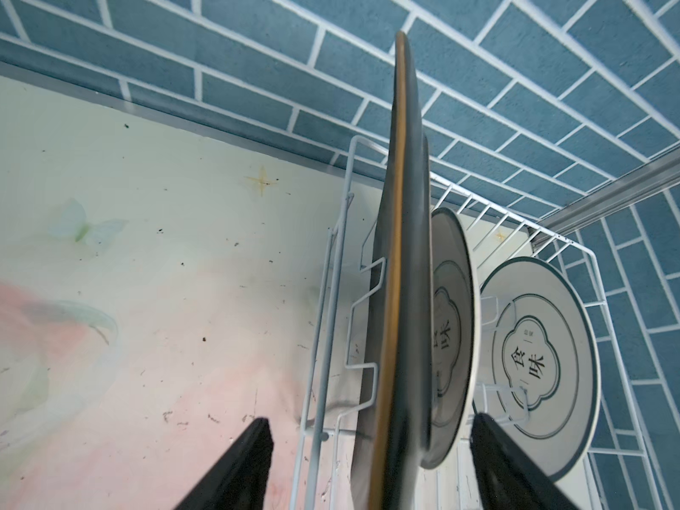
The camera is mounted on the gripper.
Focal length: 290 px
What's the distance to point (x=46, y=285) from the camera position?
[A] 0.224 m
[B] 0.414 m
A

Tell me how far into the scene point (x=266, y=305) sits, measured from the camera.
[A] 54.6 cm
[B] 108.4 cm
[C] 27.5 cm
C

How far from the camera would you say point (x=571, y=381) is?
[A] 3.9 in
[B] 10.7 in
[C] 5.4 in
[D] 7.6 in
D

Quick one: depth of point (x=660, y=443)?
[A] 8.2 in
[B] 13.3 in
B

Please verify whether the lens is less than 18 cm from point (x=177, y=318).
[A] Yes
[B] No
B

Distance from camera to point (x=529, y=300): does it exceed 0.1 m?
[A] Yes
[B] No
A

